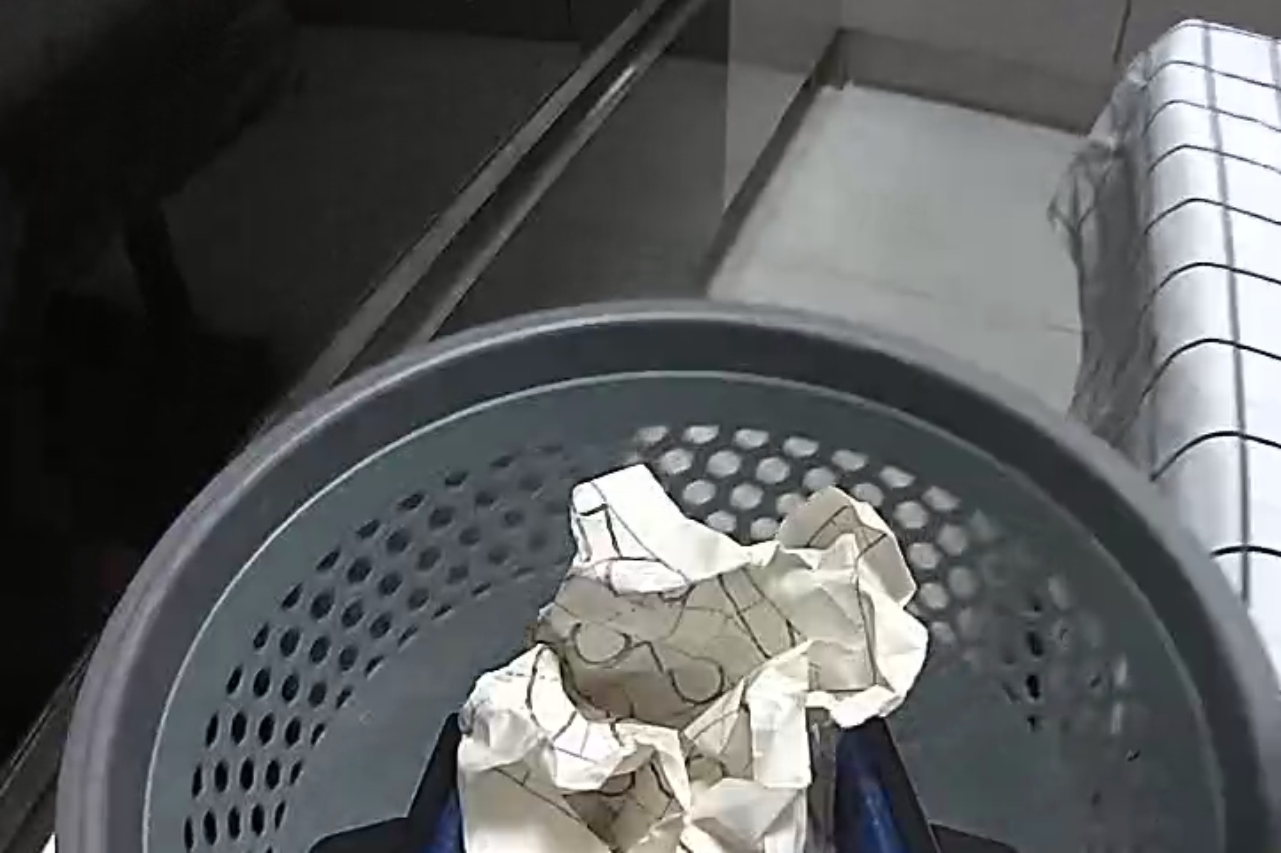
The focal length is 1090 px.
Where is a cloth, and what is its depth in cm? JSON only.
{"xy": [641, 754], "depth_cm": 10.4}
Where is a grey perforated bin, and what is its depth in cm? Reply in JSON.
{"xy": [1093, 713], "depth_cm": 26.9}
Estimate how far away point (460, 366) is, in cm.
28.5
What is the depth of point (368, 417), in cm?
27.4
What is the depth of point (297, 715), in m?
0.287
